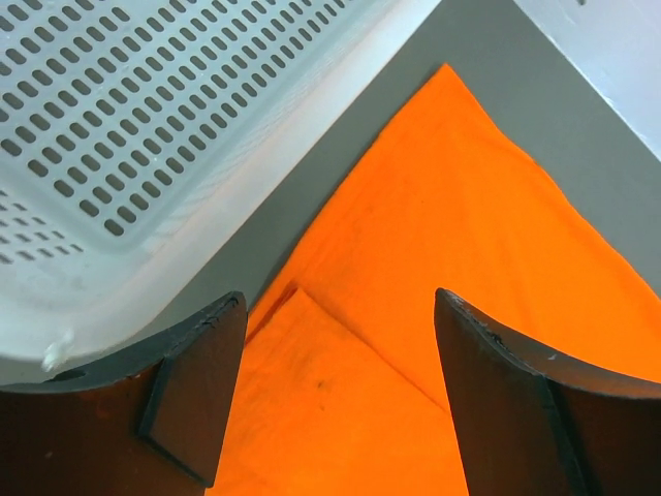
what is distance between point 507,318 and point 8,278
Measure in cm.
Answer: About 29.5 centimeters.
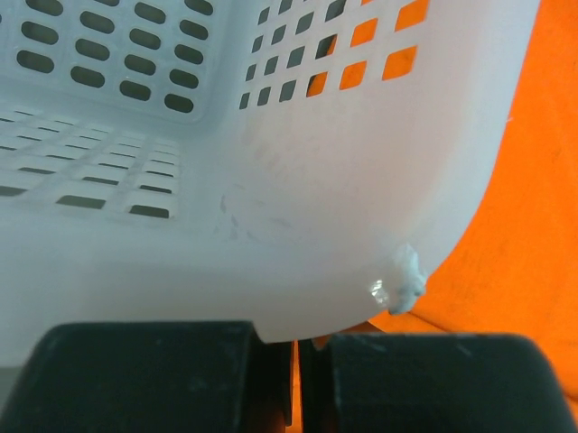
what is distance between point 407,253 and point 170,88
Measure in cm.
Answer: About 13.4 centimeters.
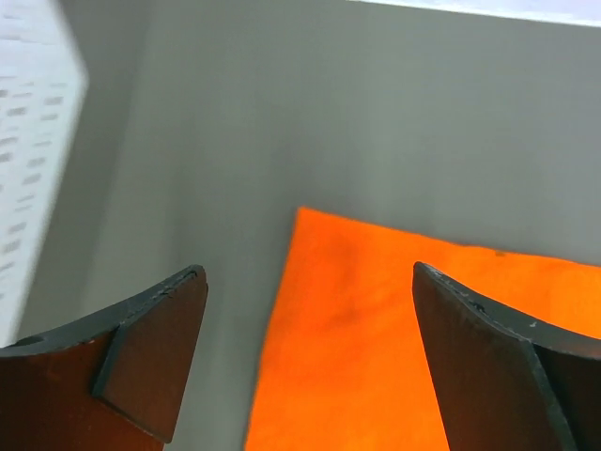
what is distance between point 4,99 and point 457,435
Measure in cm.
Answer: About 21.2 centimeters.
